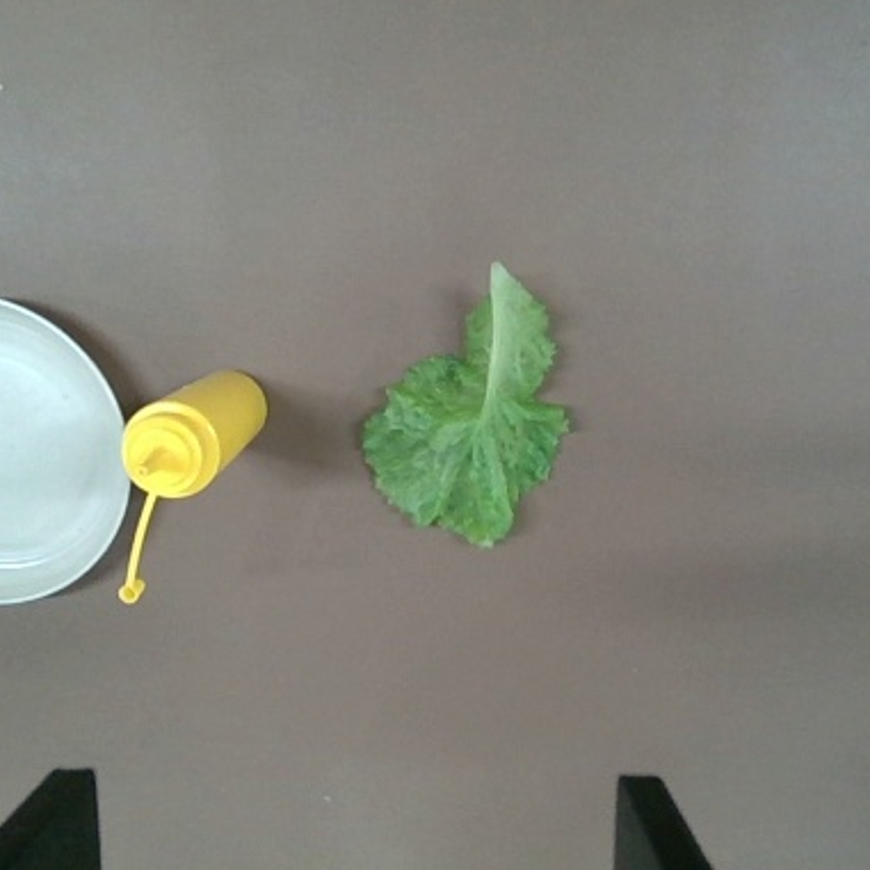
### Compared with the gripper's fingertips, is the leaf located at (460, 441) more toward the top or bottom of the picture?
The leaf located at (460, 441) is closer to the top edge than the gripper's fingertips.

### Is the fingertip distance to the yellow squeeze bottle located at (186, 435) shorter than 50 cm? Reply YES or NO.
YES

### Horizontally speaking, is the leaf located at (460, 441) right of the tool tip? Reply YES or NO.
YES

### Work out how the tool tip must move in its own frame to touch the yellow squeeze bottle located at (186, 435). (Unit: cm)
Move the gripper 9.7 cm to the left, 4.9 cm up and 25.5 cm forward.

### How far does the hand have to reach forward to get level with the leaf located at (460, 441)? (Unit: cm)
About 38.0 cm along the axis.

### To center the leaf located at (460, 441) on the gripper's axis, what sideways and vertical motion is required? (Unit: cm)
In gripper coordinates, pointing the fingers straight at the leaf located at (460, 441) calls for a shift of 3.7 cm to the right and 3.5 cm up.

